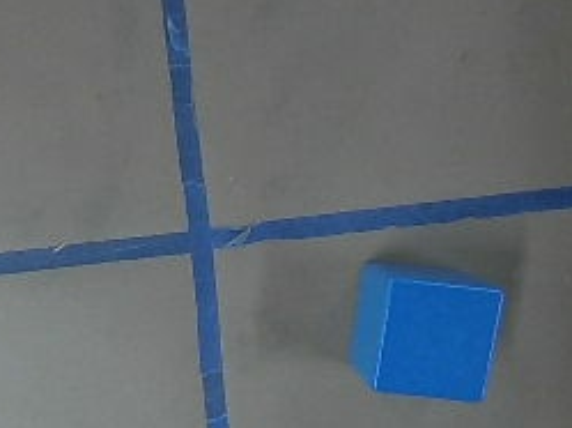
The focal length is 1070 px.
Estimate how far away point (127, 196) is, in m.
0.483
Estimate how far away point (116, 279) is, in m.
0.491
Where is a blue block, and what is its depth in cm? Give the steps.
Pixel: (423, 341)
Edge pixels: (357, 324), (496, 343)
Apparent size = √((496 − 357)² + (343 − 324)²) = 140 px
Actual size ≈ 6.1 cm
Depth = focal length × actual size ÷ apparent size = 1070 × 6.1 ÷ 140 = 46.6 cm
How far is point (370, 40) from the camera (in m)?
0.472
